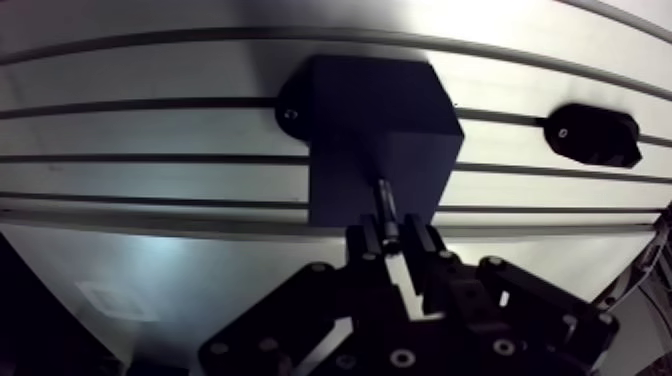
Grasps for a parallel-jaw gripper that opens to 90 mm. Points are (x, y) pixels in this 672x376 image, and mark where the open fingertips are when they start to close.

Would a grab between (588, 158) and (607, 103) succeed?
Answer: Yes

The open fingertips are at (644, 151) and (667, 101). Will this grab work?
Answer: No

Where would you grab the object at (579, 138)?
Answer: [[585, 167], [608, 92]]

